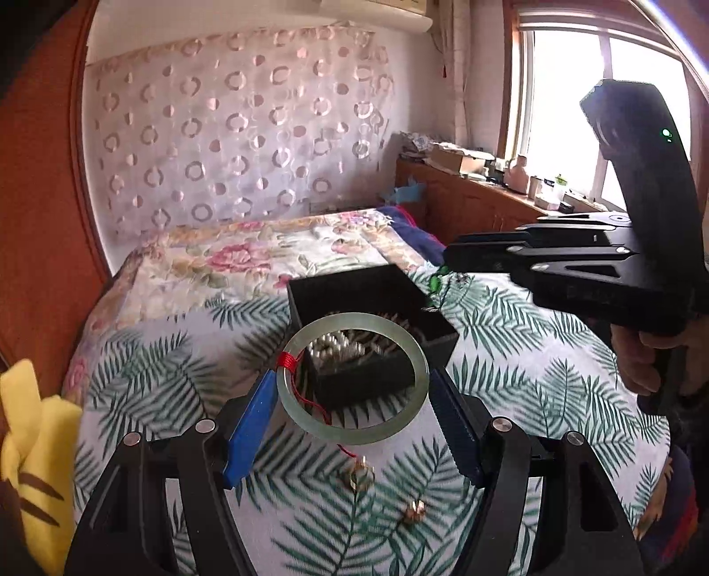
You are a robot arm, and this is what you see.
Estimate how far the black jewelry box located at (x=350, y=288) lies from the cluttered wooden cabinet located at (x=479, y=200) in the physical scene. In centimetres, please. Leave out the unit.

148.6

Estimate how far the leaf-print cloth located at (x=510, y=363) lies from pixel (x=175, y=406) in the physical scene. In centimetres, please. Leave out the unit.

35.3

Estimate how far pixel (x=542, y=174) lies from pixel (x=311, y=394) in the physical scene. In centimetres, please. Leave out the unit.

186.7

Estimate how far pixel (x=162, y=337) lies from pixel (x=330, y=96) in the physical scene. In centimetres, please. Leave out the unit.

201.4

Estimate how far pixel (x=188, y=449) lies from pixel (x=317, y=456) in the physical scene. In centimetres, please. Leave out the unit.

15.0

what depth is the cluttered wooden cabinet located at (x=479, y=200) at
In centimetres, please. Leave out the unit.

143.6

